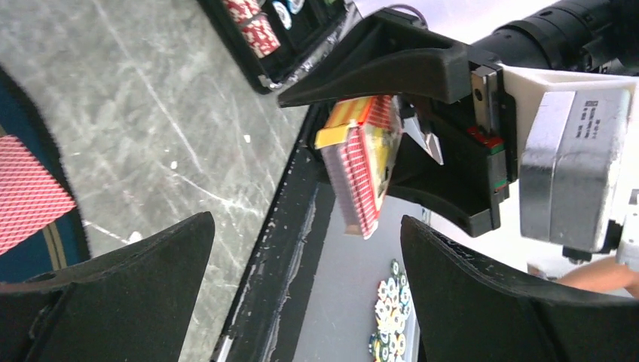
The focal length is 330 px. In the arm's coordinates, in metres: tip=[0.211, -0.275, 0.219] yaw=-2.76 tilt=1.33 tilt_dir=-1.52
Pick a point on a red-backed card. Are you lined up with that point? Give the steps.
Red-backed card: pixel (36, 201)
Where the gripper would land, going straight down: (305, 221)
Offset right in the picture ≈ -0.059 m
Offset up in the picture ≈ 0.023 m
Picture right, in the arm's axes = (cos(yaw), sin(yaw)) = (cos(-2.76), sin(-2.76)) = (-0.928, -0.372)
Picture up, in the arm's axes = (-sin(yaw), cos(yaw)) = (0.372, -0.928)
Move = offset right × picture right + offset up × picture up = -0.059 × (-0.928, -0.372) + 0.023 × (0.372, -0.928) = (0.063, 0.001) m
Target = tip + move = (0.211, -0.275) + (0.063, 0.001) = (0.274, -0.274) m
Length of the move = √(0.063² + 0.001²) = 0.063 m
Lined up (within 0.02 m)? 0.063 ≥ 0.02, so no
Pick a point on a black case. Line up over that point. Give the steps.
Black case: pixel (267, 72)
Where the gripper would land, going straight down: (305, 221)
Offset right in the picture ≈ 0.132 m (measured in the arm's xy plane; from this camera angle, the point appears left of the landing spot)
Offset up in the picture ≈ 0.225 m
Picture right, in the arm's axes = (cos(yaw), sin(yaw)) = (cos(-2.76), sin(-2.76)) = (-0.928, -0.372)
Picture up, in the arm's axes = (-sin(yaw), cos(yaw)) = (0.372, -0.928)
Move = offset right × picture right + offset up × picture up = 0.132 × (-0.928, -0.372) + 0.225 × (0.372, -0.928) = (-0.039, -0.258) m
Target = tip + move = (0.211, -0.275) + (-0.039, -0.258) = (0.172, -0.533) m
Length of the move = √((-0.039)² + (-0.258)²) = 0.261 m
Lined up before moving (within 0.02 m)? 0.261 ≥ 0.02, so no
